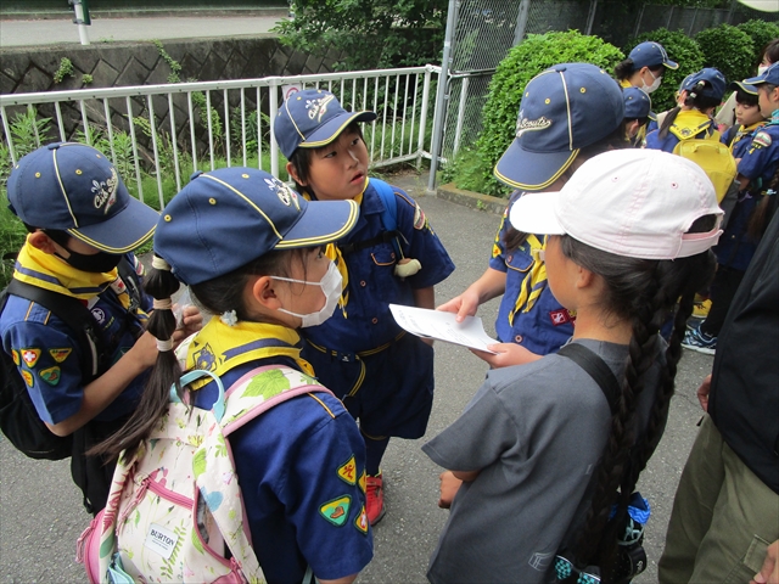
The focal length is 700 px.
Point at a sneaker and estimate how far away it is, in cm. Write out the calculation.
Position in the image: (375, 498)
Edge pixels: (374, 524), (376, 475)
Apparent span = sqrt((376 - 374)^2 + (524 - 475)^2) = 49 px
Actual span: about 11.9 cm
Depth = focal length * actual span / apparent span = 700 * 11.9 / 49 = 170.0 cm
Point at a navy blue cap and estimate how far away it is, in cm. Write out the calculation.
Position in the image: (242, 223)
Edge pixels: (155, 235), (357, 206)
Apparent span = sqrt((357 - 155)^2 + (235 - 206)^2) = 204 px
Actual span: about 27.2 cm
Depth = focal length * actual span / apparent span = 700 * 27.2 / 204 = 93.3 cm
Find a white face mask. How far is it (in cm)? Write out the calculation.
Position in the image: (326, 290)
Edge pixels: (301, 325), (338, 271)
Apparent span = sqrt((338 - 301)^2 + (325 - 271)^2) = 65 px
Actual span: about 10.0 cm
Depth = focal length * actual span / apparent span = 700 * 10.0 / 65 = 107.7 cm
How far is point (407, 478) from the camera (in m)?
1.816
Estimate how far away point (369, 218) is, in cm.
140.3
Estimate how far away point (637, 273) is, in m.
0.923
